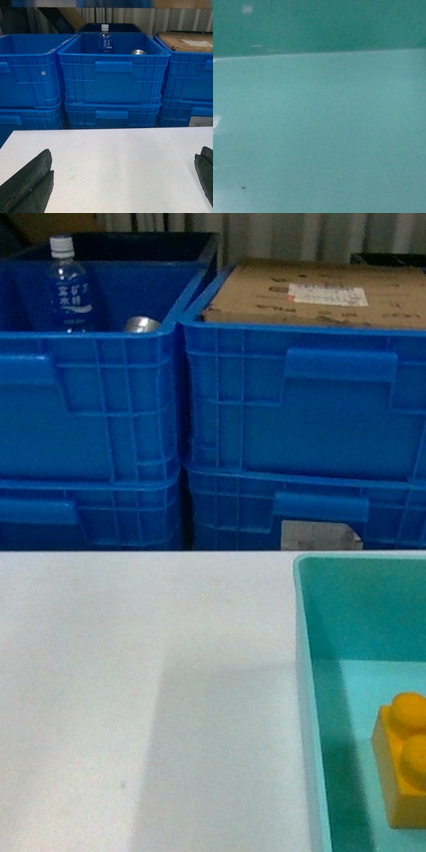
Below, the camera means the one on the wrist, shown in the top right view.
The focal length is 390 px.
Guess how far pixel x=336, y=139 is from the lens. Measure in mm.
Depth: 158 millimeters.
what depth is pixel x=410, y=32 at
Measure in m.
0.16 meters.
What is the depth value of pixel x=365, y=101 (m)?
It's 0.16 meters away.
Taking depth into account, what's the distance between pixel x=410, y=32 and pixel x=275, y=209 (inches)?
~3 inches
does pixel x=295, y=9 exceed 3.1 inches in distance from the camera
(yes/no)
Yes.
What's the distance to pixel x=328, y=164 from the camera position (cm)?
Estimated at 15 centimeters.
